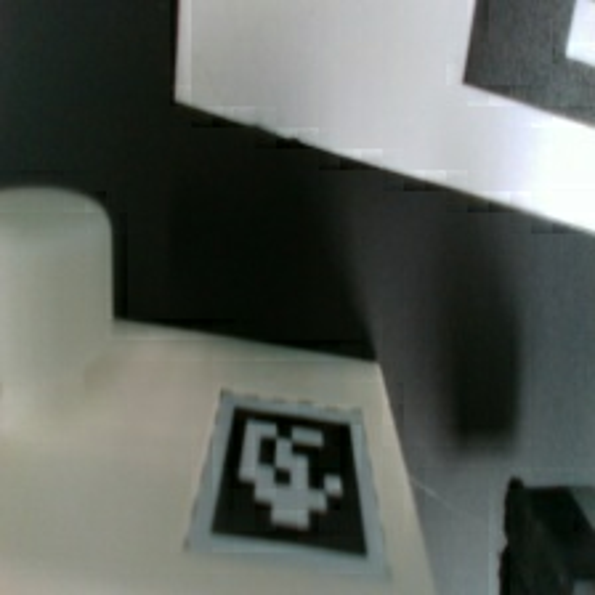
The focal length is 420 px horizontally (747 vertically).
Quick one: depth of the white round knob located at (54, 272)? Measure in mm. The white round knob located at (54, 272) sits about 52 mm away.
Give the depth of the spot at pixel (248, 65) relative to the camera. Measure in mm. That's 76 mm.
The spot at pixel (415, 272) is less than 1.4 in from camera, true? No
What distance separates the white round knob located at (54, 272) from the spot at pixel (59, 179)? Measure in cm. I'd say 3.4 cm.
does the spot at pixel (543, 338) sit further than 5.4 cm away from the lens Yes
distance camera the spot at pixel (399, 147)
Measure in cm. Approximately 7.9 cm.
